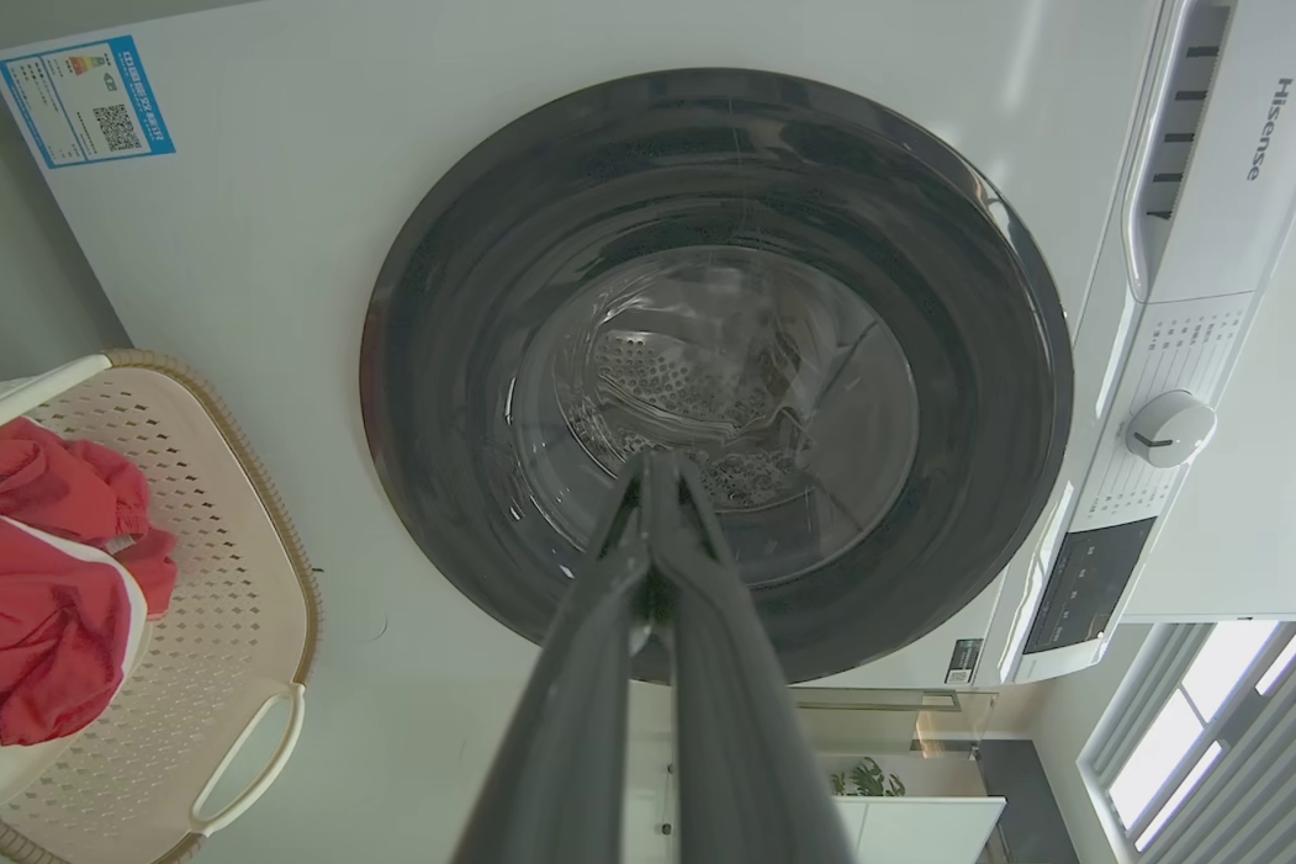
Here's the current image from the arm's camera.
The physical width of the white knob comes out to 51mm.
